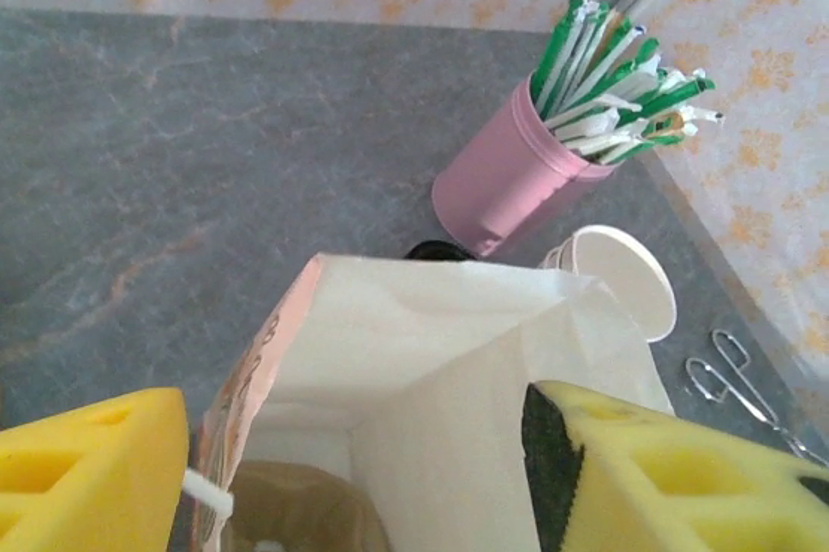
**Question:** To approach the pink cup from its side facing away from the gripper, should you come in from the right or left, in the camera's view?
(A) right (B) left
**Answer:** A

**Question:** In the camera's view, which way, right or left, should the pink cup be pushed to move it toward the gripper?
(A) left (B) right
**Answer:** A

